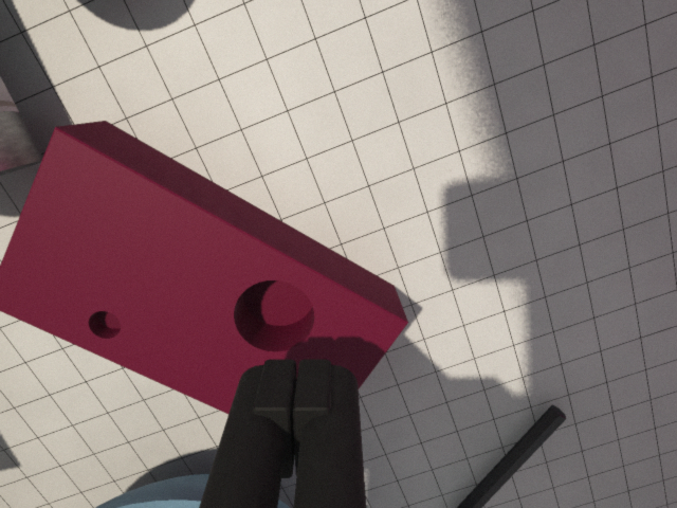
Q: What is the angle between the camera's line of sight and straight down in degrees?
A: About 20°
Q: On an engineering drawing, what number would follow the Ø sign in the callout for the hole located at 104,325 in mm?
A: About 10 millimetres
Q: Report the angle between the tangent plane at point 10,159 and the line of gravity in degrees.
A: About 17°
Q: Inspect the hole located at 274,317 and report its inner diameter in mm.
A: About 26 millimetres
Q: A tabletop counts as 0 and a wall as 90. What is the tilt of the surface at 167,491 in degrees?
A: About 64°
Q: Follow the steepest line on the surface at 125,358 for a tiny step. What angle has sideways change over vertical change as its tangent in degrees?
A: About 90°
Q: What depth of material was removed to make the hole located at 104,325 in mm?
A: About 6 millimetres
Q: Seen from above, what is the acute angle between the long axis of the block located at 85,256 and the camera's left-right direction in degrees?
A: About 32°
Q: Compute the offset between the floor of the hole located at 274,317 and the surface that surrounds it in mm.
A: About 17 millimetres
